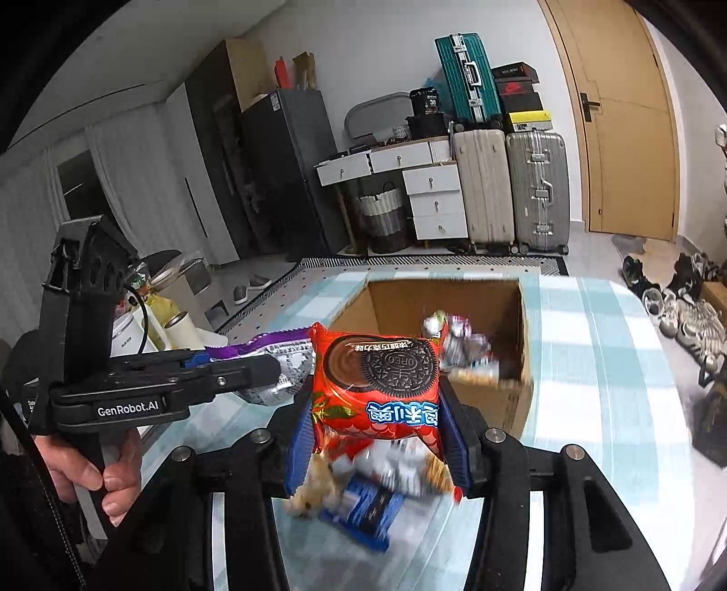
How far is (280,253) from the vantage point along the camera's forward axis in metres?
2.556

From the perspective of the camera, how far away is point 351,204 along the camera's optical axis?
204.0cm

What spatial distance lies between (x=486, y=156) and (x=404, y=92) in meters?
0.880

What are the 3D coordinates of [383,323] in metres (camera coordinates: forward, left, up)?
(0.397, -0.010, -0.013)

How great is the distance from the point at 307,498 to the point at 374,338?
0.652 feet

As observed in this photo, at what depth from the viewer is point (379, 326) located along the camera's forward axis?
0.401 meters

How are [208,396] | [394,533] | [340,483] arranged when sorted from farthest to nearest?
[340,483], [394,533], [208,396]

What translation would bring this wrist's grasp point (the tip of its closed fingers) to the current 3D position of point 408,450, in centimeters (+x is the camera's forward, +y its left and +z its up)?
(6.6, -2.3, -6.7)

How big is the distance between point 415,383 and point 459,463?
3.5 centimetres

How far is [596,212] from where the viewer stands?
150.6cm

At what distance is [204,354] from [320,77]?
8.493 ft

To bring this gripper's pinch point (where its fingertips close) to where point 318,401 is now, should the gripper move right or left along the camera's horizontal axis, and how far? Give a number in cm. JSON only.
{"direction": "left", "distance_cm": 2.3}

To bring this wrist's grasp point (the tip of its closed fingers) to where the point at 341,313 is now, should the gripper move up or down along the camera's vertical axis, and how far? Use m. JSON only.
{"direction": "up", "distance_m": 0.037}

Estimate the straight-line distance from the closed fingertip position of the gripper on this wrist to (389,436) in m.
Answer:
0.037

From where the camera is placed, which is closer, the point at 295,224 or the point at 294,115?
the point at 294,115

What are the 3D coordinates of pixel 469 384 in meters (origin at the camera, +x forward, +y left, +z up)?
(0.190, -0.067, -0.051)

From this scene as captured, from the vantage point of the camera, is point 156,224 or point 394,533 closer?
point 394,533

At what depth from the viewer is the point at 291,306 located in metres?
0.597

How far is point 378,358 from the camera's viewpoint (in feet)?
0.349

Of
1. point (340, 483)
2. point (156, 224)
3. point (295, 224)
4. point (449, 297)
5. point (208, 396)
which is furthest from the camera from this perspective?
point (156, 224)

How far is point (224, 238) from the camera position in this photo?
2.743 m

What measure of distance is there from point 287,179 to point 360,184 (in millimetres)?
602

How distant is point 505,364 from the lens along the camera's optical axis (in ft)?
0.883

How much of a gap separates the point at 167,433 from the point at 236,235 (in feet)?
9.177

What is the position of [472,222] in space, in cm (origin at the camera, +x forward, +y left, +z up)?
(157.7, -58.8, 56.7)

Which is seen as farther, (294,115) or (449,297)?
(294,115)

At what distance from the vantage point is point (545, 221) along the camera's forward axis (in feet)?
4.381
